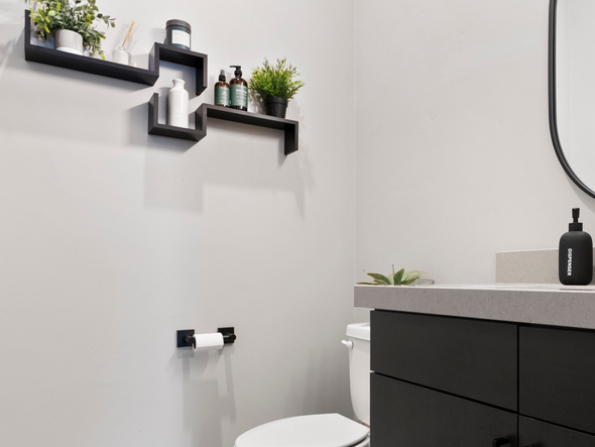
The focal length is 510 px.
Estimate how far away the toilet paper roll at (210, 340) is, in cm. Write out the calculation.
Endpoints: (194, 341), (224, 340)
Real size ≈ 11.6 cm
Apparent size = √((224 - 194)² + (341 - 340)²) = 30 px
Distance from the camera = focal length · real size / apparent size = 510 · 11.6 / 30 = 197.2 cm
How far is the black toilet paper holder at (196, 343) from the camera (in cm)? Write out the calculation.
Endpoints: (175, 340), (236, 337)
Real size ≈ 23.6 cm
Apparent size = √((236 - 175)² + (340 - 337)²) = 61 px
Distance from the camera = focal length · real size / apparent size = 510 · 23.6 / 61 = 197.3 cm
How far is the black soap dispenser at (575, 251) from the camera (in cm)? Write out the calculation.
Endpoints: (576, 207), (575, 285)
Real size ≈ 20.2 cm
Apparent size = √((576 - 575)² + (285 - 207)²) = 78 px
Distance from the camera = focal length · real size / apparent size = 510 · 20.2 / 78 = 132.1 cm
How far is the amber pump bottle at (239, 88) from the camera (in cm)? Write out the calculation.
Endpoints: (238, 65), (238, 109)
Real size ≈ 17.5 cm
Apparent size = 109 - 65 = 44 px
Distance from the camera = focal length · real size / apparent size = 510 · 17.5 / 44 = 202.8 cm
